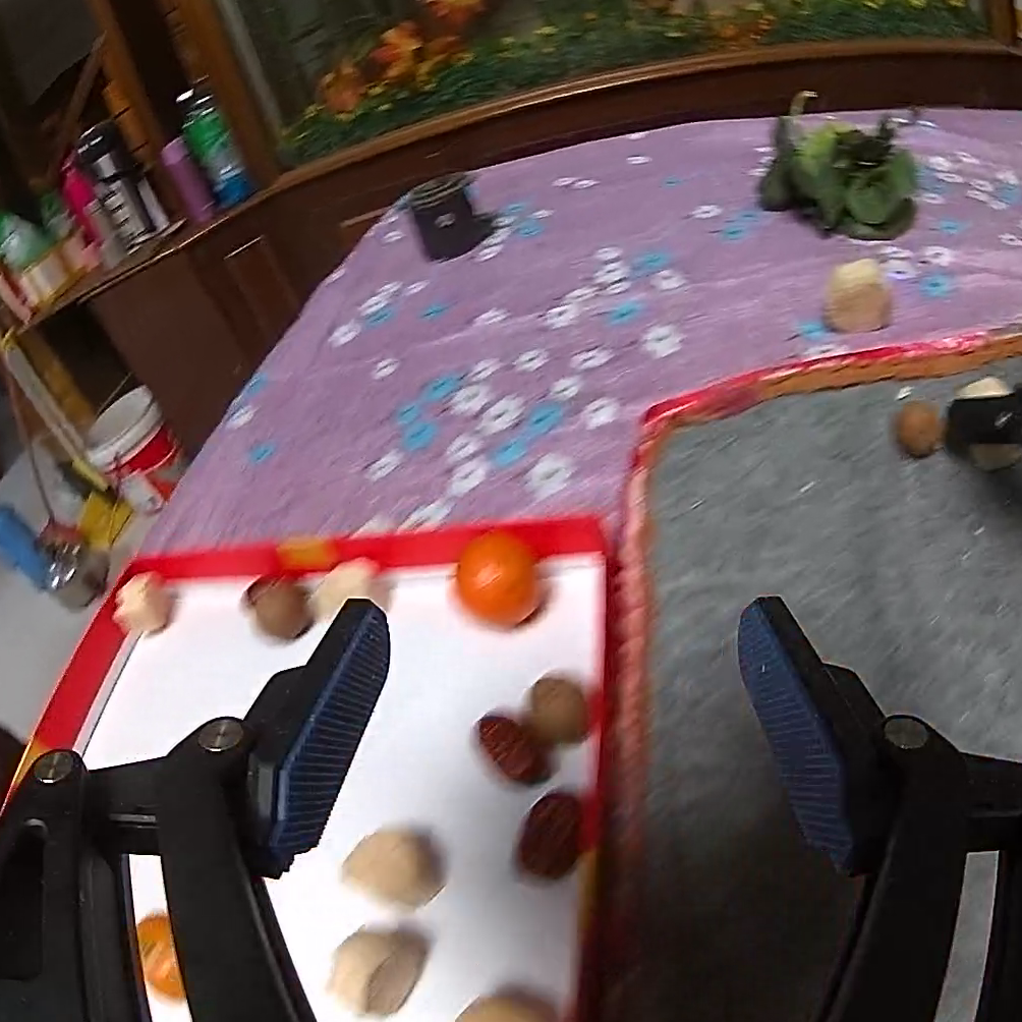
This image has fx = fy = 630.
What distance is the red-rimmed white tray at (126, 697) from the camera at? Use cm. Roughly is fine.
23 centimetres.
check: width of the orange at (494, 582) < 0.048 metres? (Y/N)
Y.
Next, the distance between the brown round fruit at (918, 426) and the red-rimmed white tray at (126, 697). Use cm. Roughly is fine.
38 centimetres.
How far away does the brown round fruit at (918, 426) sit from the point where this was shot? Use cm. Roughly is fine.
22 centimetres.
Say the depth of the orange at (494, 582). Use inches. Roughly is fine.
8 inches.
